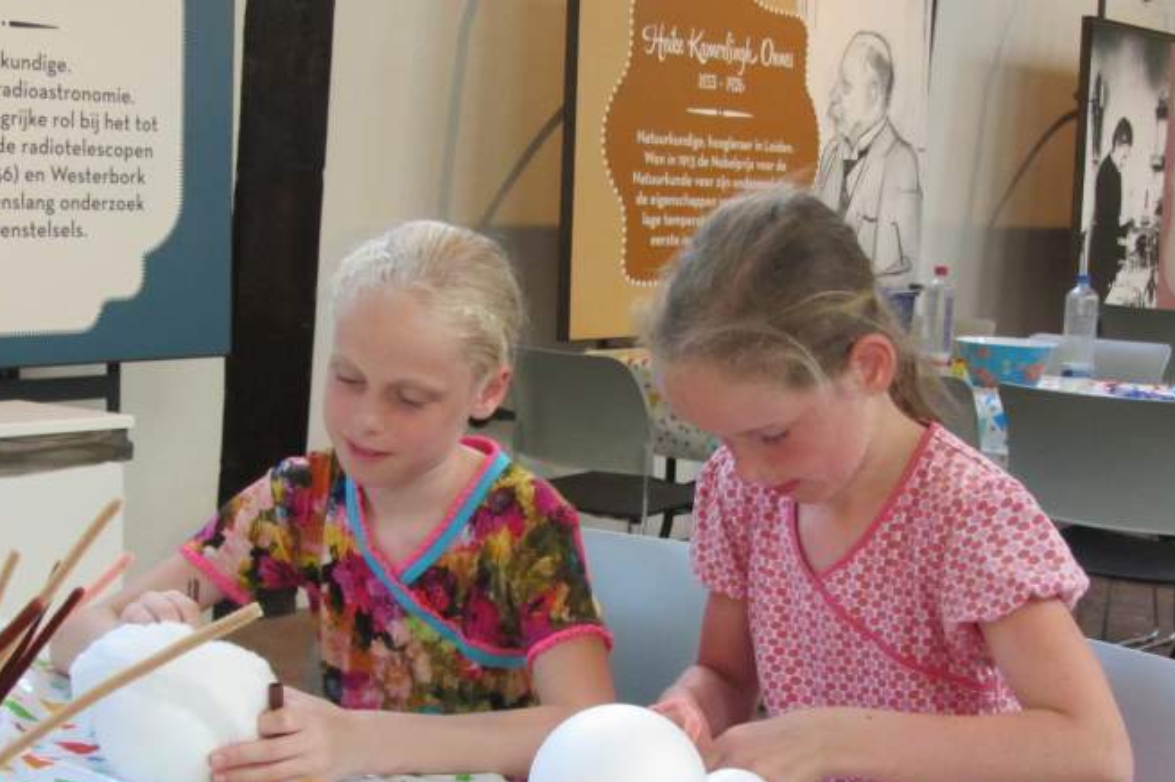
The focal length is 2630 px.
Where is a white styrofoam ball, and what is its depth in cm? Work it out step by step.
Pixel: (171, 705)
Edges: (72, 691), (264, 709)
Apparent span = sqrt((264 - 72)^2 + (709 - 691)^2) = 193 px
Physical span: about 12.8 cm
Depth = focal length * physical span / apparent span = 2630 * 12.8 / 193 = 174.4 cm
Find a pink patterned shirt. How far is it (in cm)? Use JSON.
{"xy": [890, 634], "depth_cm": 198.1}
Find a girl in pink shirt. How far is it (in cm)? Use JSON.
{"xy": [863, 565], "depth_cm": 197.7}
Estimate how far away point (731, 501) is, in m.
2.099
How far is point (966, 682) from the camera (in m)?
1.967
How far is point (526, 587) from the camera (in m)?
2.082
